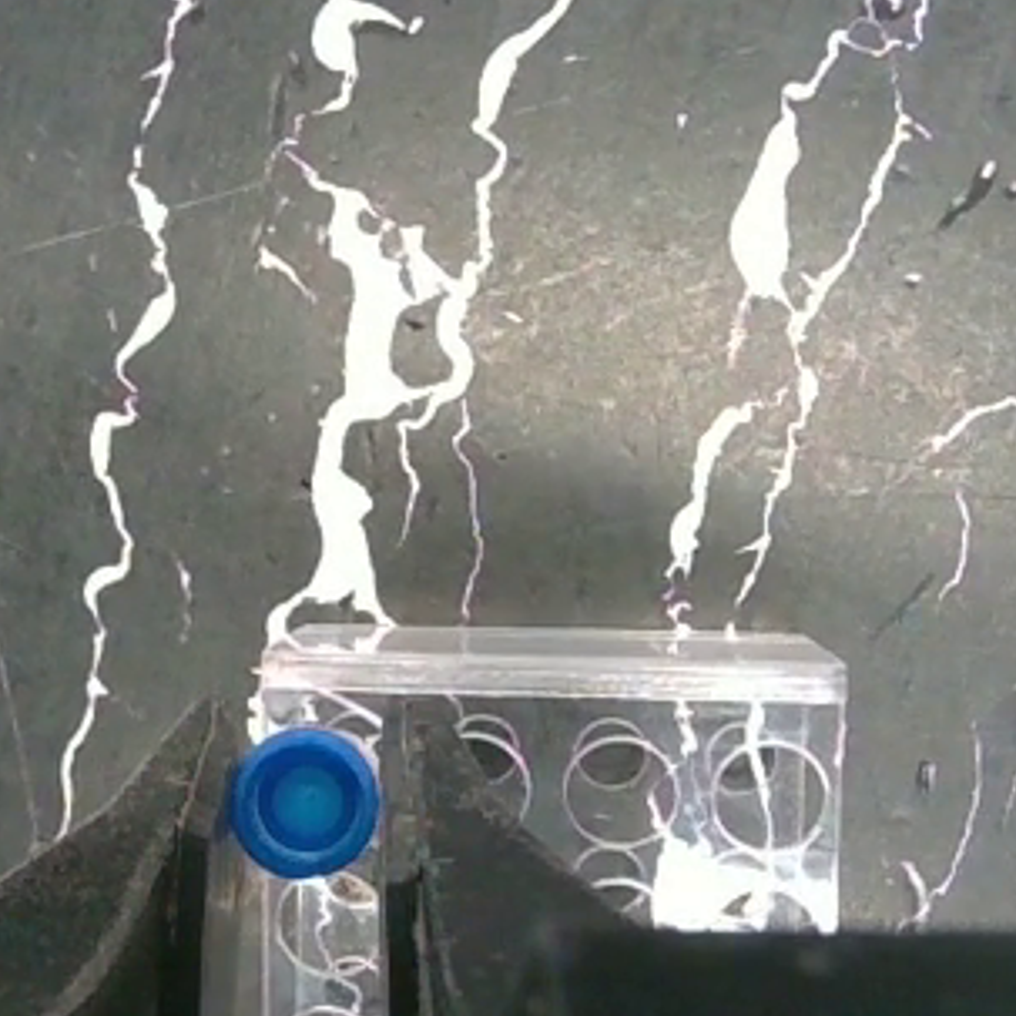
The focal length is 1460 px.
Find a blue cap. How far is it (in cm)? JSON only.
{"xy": [300, 793], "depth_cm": 12.5}
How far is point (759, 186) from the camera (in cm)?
21.3
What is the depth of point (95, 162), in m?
0.22
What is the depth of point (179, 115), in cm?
22.2
